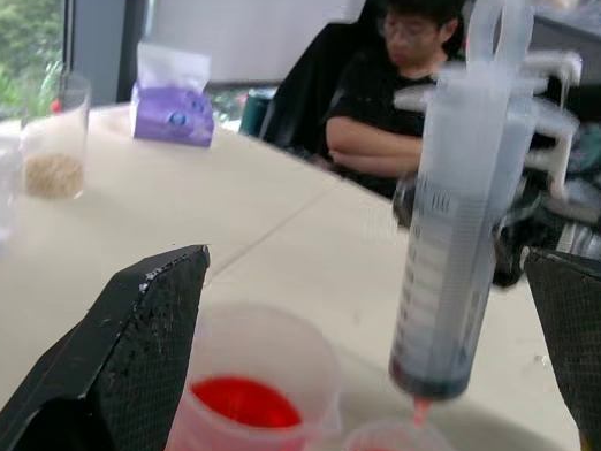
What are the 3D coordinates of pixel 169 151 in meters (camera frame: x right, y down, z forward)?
(-0.196, -0.112, 0.697)

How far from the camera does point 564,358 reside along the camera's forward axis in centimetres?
8.2

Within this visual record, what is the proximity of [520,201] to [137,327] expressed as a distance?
0.202 metres

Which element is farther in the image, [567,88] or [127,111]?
[127,111]

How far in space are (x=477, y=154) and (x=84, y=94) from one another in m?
0.423

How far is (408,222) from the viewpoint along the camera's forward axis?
0.792 ft

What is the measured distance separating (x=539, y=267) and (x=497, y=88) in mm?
140

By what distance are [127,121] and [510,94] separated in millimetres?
660

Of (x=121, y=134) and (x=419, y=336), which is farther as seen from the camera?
(x=121, y=134)

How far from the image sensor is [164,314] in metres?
0.078

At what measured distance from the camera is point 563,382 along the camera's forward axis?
3.21 inches

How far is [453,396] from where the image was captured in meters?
0.259

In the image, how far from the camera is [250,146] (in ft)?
2.661

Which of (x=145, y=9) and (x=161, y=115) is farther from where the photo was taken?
(x=145, y=9)

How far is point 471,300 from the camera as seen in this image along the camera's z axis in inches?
9.15

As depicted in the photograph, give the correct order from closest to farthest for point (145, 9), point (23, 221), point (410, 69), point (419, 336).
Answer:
point (419, 336) → point (23, 221) → point (145, 9) → point (410, 69)

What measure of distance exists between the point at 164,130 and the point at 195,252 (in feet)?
2.142

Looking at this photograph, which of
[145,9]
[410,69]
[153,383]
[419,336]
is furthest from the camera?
[410,69]

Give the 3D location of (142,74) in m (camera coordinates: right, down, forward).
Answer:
(-0.230, -0.222, 0.674)

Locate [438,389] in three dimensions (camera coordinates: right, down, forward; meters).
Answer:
(0.079, 0.094, 0.255)

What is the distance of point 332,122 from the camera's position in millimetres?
1184

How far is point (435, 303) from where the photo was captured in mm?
236

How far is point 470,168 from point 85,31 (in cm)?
98.7
